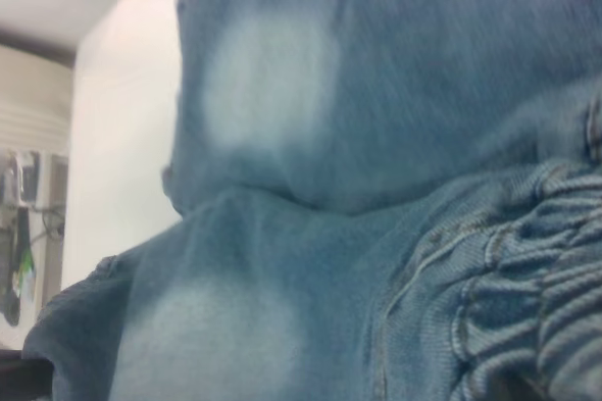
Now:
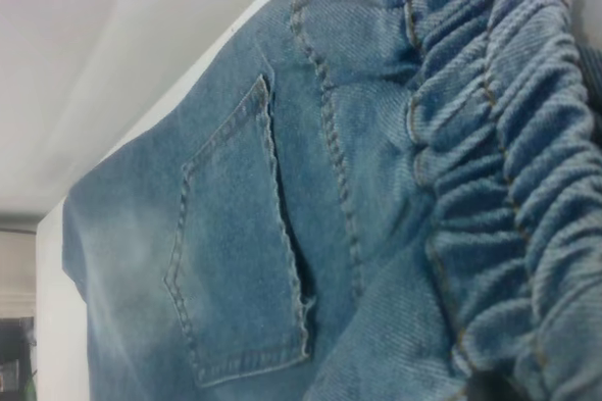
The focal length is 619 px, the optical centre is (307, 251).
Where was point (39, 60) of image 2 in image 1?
out of view
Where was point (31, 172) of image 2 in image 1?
out of view
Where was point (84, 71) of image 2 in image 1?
out of view
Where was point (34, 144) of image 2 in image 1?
out of view
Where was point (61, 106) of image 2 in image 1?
out of view
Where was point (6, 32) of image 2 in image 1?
out of view
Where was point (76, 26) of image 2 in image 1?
out of view
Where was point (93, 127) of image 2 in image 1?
out of view
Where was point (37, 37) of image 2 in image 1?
out of view
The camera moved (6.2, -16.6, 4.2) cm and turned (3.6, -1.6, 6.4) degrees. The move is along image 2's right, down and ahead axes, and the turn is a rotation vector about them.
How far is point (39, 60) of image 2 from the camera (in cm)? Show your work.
Match in image 1: out of view, so can't triangulate
Depth ≈ 50.1 cm
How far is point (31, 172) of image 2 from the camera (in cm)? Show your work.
Match in image 1: out of view, so can't triangulate
Depth ≈ 76.6 cm
